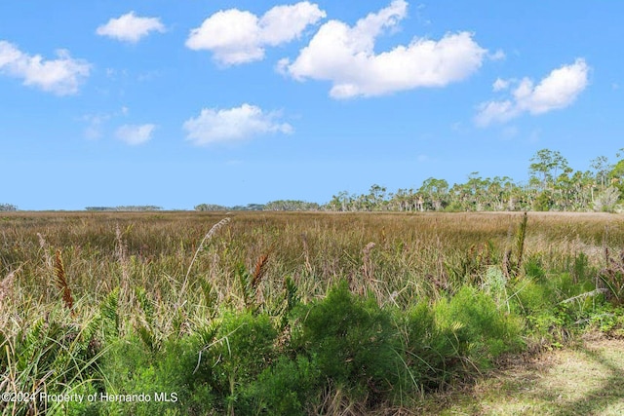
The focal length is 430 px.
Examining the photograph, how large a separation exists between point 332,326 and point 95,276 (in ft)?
11.2

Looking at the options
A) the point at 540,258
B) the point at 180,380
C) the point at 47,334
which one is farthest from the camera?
the point at 540,258

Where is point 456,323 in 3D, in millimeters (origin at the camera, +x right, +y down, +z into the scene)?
(959, 769, 2865)

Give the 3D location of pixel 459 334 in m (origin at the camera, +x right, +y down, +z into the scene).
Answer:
(0.96, 0.82, 2.80)

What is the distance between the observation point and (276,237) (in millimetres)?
7828

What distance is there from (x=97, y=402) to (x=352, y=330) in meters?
1.17

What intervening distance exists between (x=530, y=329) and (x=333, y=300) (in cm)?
207

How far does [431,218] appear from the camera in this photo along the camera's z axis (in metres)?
17.6

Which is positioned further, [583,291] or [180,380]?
[583,291]

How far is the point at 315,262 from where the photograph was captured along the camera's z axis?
5.85 m

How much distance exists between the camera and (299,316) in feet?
7.66

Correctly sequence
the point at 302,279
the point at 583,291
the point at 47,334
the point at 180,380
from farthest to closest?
the point at 302,279 > the point at 583,291 > the point at 47,334 > the point at 180,380

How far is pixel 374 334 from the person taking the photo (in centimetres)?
226

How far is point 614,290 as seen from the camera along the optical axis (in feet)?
13.5

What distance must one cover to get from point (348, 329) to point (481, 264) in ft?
11.3

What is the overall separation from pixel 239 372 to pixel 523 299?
2784mm

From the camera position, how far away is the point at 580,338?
132 inches

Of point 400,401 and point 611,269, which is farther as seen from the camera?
point 611,269

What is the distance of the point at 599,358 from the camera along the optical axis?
296 cm

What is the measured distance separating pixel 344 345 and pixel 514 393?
1.05 meters

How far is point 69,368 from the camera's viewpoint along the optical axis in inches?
83.1

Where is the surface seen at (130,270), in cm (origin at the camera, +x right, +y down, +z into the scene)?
(-189, 65, 450)

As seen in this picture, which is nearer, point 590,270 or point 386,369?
point 386,369
